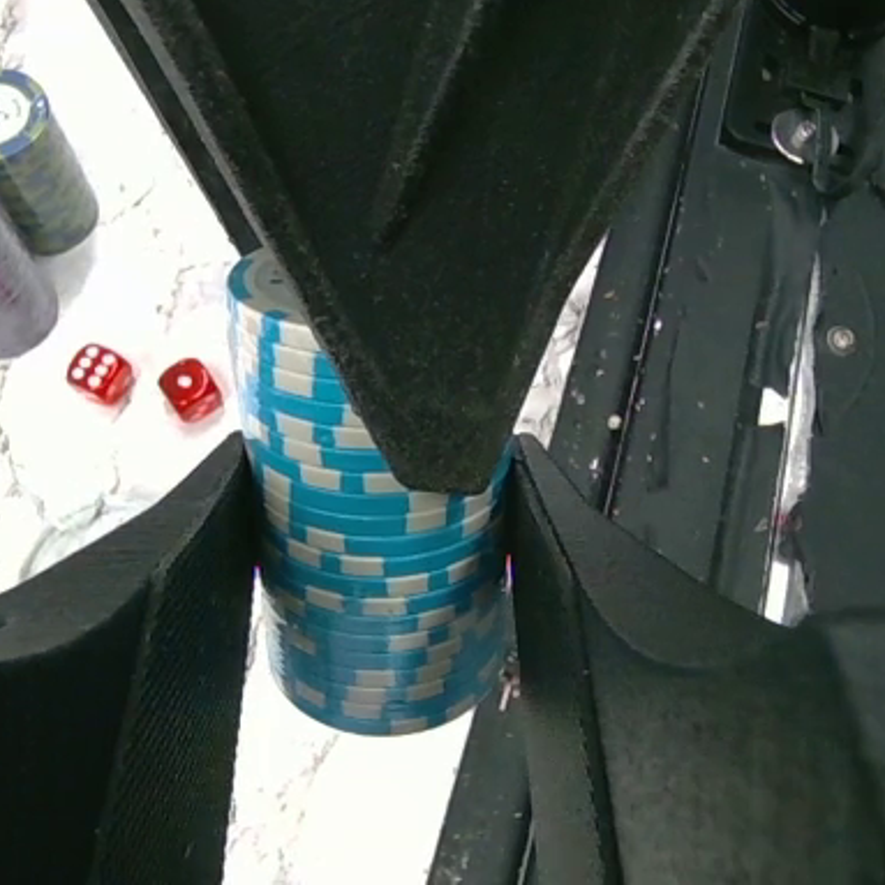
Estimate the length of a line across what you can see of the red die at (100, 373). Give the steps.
Physical size ≈ 2.2 cm
Opposite edges: (75, 358), (128, 390)
Size in the image = sqrt((128 - 75)^2 + (390 - 358)^2) = 62 px
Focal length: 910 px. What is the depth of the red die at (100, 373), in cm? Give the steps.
Depth = focal length * physical size / size in the image = 910 * 2.2 / 62 = 32.3 cm
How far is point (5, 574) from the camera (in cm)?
31.4
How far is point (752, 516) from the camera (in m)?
0.339
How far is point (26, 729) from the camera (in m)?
0.061
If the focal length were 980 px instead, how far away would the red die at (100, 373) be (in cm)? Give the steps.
Depth = focal length * physical size / size in the image = 980 * 2.2 / 62 = 34.8 cm
